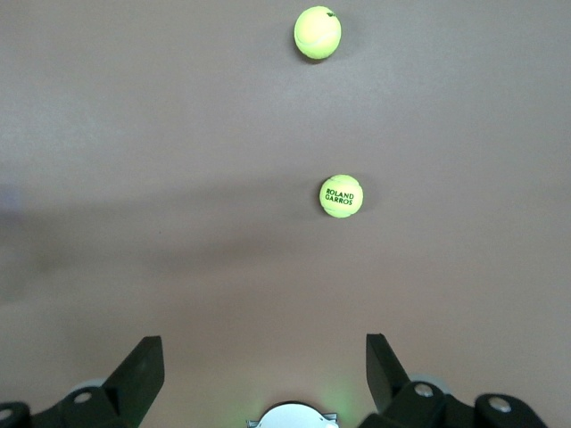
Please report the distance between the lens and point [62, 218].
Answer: 60.2 cm
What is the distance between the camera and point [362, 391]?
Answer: 68.9 cm
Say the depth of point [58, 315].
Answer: 65.2 cm
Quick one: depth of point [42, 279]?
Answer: 63.3 cm
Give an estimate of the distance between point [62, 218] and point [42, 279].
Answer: 13.2 cm
